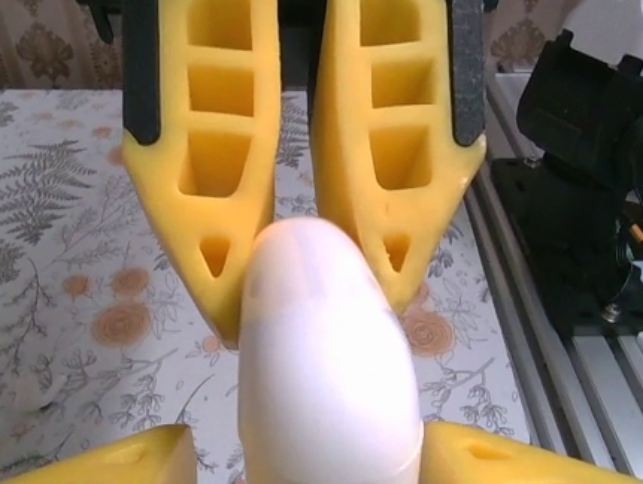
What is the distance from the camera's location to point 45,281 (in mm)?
419

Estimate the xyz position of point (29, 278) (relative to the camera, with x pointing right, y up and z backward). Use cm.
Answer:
(-21.6, -2.7, -42.0)

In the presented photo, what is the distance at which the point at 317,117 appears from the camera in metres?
0.118

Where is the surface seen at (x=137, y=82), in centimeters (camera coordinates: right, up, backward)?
(-3.0, 2.6, -9.2)

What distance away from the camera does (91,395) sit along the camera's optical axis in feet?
1.135

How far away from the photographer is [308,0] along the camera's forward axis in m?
0.134

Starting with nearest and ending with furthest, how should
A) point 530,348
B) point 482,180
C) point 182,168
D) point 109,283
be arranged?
point 182,168, point 530,348, point 109,283, point 482,180

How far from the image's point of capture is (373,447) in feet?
0.219

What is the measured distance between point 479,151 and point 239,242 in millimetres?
43

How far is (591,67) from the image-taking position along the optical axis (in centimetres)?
35.4

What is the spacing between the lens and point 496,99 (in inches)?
25.01

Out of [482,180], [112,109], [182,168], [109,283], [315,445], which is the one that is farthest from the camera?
[112,109]

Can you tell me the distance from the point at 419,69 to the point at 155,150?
0.046 metres

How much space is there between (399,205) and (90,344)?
333mm

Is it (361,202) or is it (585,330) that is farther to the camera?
(585,330)

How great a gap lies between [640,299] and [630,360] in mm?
49

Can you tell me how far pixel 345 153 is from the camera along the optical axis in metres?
0.096

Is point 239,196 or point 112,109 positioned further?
point 112,109

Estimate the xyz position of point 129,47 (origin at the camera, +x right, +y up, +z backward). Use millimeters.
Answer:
(-31, 31, -92)

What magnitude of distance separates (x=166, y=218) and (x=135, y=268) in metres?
0.360

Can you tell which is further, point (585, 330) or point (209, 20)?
point (585, 330)

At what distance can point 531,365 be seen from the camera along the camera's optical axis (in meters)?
0.374

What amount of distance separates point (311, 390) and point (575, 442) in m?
0.321
